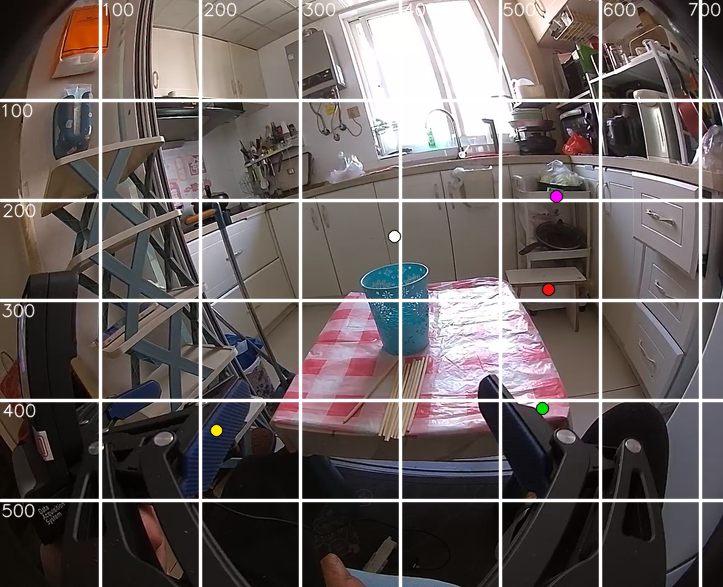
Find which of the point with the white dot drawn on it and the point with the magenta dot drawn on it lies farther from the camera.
point with the white dot drawn on it
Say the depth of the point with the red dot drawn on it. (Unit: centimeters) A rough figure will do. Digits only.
107
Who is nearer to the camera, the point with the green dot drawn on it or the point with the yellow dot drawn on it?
point with the yellow dot drawn on it
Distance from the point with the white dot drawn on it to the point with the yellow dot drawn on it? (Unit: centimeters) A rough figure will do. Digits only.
156
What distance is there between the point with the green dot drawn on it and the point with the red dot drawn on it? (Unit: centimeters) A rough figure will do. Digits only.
97
